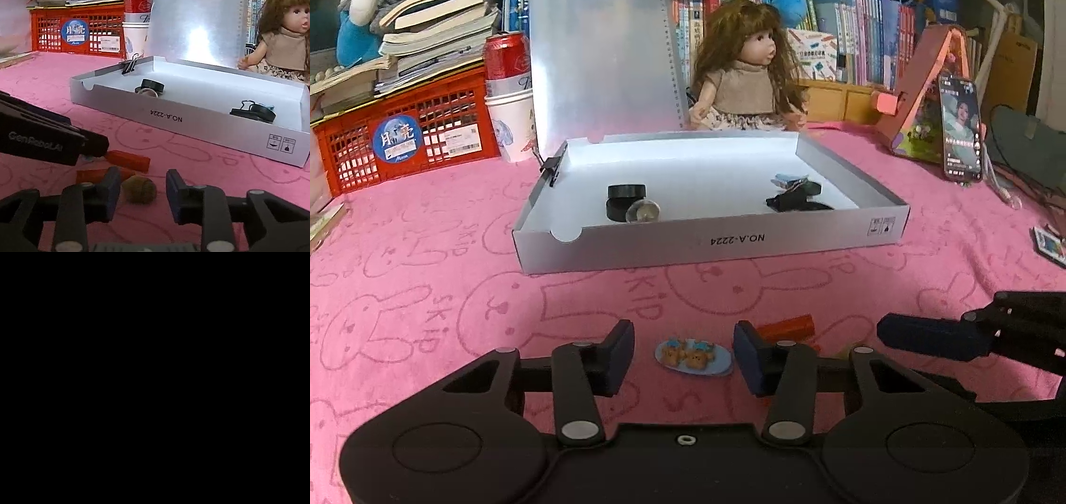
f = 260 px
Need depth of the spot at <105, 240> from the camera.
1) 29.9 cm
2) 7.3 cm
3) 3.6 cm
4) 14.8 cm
4
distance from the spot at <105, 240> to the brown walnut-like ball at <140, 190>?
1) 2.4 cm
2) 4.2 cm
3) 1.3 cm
2
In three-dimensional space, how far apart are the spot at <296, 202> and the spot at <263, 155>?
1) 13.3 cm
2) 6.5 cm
2
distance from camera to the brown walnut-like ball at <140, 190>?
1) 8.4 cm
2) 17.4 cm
2
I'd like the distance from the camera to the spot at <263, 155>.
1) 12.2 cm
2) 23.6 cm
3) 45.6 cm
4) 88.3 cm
2
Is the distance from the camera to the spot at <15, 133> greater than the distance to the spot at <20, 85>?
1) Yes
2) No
2
